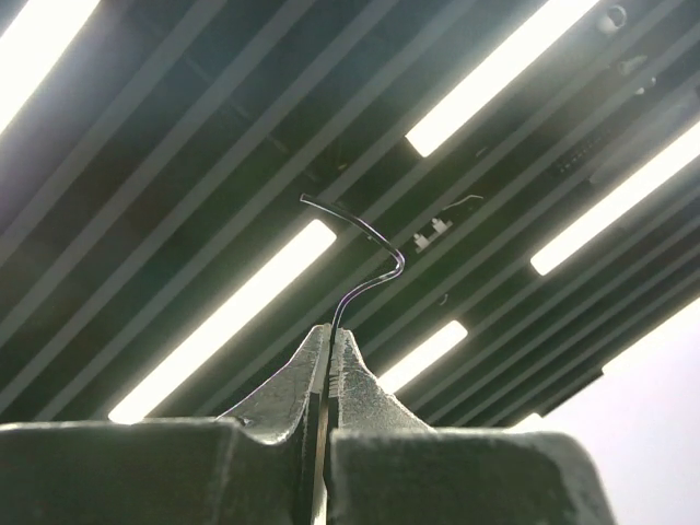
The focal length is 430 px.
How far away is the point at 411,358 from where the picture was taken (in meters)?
1.778

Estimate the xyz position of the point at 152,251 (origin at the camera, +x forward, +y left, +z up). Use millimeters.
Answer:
(1371, 660, 49)

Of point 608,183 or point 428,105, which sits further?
point 608,183

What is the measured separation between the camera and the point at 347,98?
127.7 centimetres

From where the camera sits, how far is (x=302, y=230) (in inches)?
55.39

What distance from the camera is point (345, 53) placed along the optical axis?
1.209 metres

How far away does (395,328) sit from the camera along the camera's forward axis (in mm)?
1702

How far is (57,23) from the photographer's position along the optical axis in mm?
899

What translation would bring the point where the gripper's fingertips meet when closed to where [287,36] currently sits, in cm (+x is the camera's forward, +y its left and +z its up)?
(103.5, 18.7, 66.6)

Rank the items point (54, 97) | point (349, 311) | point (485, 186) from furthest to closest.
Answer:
point (349, 311) > point (485, 186) > point (54, 97)

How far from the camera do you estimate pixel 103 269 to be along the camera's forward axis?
1.381 metres

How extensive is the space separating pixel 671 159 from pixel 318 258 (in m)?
1.352

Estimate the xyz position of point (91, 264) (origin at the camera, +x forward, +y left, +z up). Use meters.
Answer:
(1.370, 0.862, 0.007)

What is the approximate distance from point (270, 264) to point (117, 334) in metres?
0.602

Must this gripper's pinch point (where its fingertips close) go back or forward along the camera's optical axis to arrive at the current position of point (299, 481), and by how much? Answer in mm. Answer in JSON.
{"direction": "back", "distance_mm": 95}

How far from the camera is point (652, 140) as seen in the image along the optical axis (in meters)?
1.527

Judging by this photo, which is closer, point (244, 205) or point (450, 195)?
point (244, 205)

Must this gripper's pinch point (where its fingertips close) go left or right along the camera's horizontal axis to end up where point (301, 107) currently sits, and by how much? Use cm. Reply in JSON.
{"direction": "left", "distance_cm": 15.9}

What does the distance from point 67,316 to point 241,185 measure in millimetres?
755

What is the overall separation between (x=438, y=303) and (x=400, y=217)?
413 mm

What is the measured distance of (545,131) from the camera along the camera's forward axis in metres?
1.460

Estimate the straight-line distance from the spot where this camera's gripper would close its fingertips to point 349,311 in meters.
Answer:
1.515

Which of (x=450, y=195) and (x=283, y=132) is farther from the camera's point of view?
(x=450, y=195)

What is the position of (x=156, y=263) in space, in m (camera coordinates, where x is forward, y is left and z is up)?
(1.406, 0.663, 0.010)

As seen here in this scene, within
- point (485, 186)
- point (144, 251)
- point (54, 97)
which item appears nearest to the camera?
point (54, 97)

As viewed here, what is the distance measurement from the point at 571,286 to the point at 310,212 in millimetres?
1130

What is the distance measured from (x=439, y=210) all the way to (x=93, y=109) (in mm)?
1094
